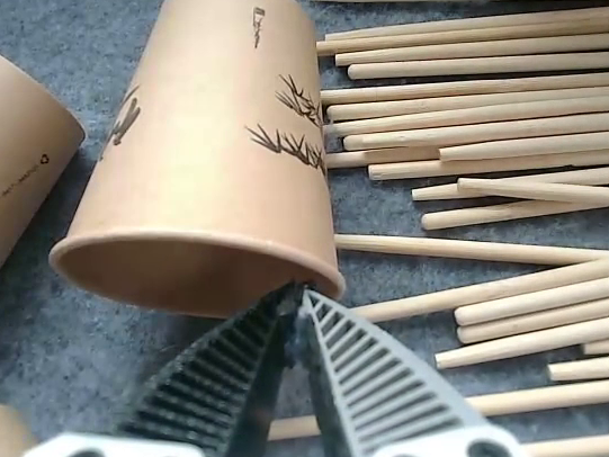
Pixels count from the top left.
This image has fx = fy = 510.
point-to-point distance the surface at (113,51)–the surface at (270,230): 14.2 centimetres
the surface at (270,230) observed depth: 11.5 centimetres
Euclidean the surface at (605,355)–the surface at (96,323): 16.2 centimetres
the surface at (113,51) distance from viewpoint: 21.3 centimetres
